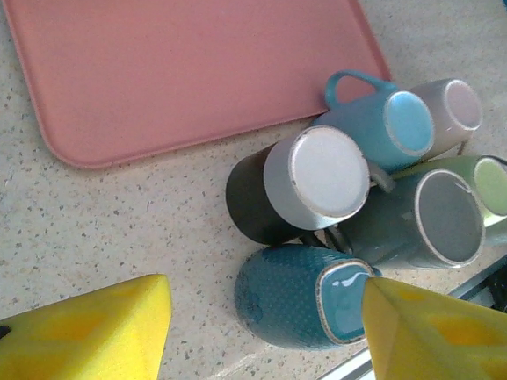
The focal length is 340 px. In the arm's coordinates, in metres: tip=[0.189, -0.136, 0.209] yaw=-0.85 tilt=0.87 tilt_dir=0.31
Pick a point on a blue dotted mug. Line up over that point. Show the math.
Blue dotted mug: pixel (300, 296)
Spot straight below the gripper: (158, 281)
Offset right in the image ≈ 0.076 m
Offset up in the image ≈ -0.007 m
Image right, in the arm's axes = (cos(yaw), sin(yaw)) = (cos(-0.85), sin(-0.85)) = (0.660, -0.751)
Image up, in the arm's axes = (-sin(yaw), cos(yaw)) = (0.751, 0.660)
Move = offset right × image right + offset up × image up = 0.076 × (0.660, -0.751) + (-0.007) × (0.751, 0.660) = (0.045, -0.062) m
New position = tip + move = (0.189, -0.136) + (0.045, -0.062) = (0.234, -0.198) m
Length of the move = √(0.045² + (-0.062)²) = 0.077 m
Lined up already (within 0.02 m)? 0.077 ≥ 0.02, so no
